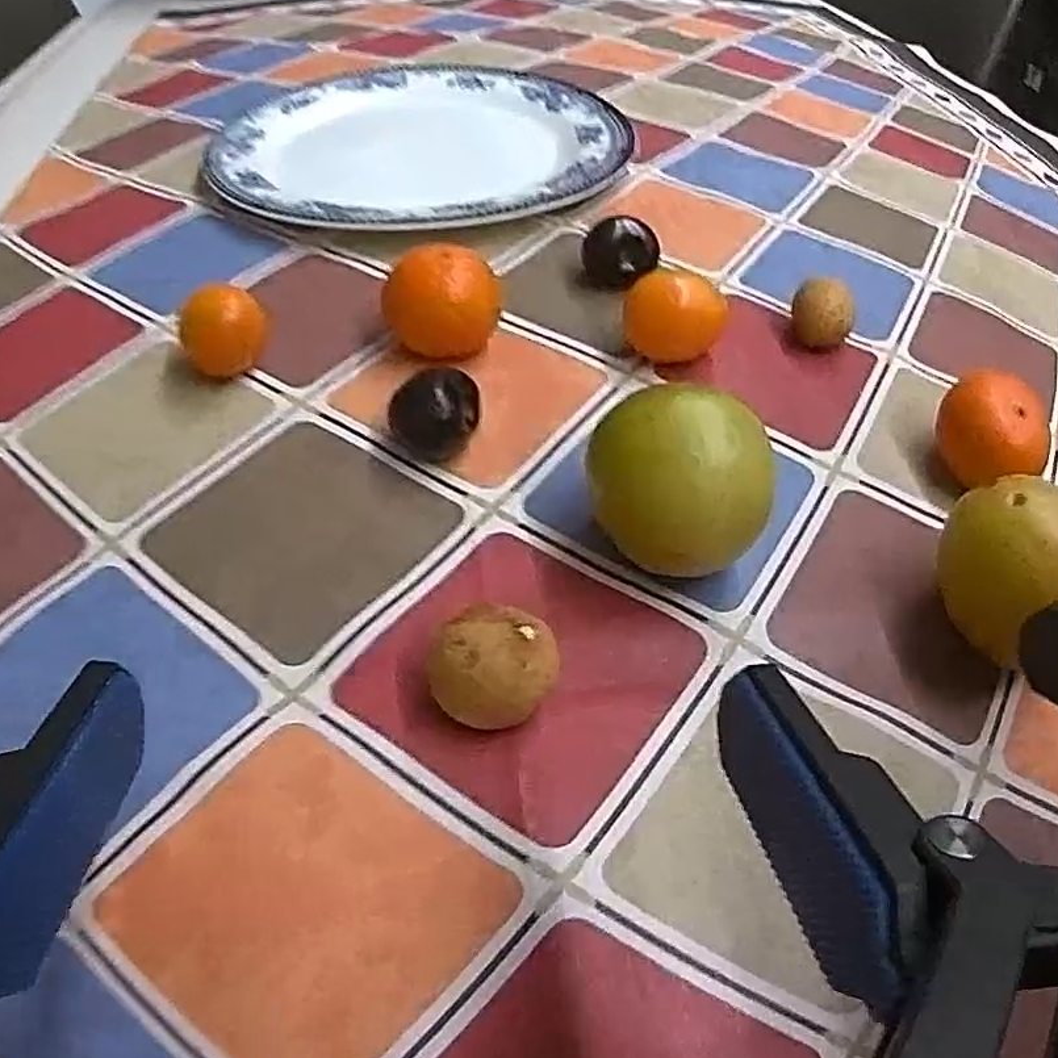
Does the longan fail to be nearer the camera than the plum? no
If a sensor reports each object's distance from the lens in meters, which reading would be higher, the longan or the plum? the plum
